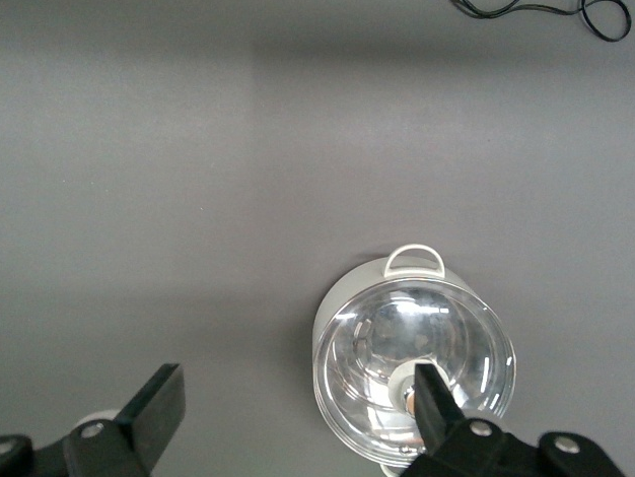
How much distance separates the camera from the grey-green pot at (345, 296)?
48.1 cm
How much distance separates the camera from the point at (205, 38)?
54.0 cm
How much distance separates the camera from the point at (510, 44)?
53.6 cm
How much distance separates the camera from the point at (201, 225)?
57.6 cm
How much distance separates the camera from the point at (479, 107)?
54.8 cm
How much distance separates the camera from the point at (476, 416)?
48.6 cm
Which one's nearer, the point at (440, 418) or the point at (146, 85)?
the point at (440, 418)
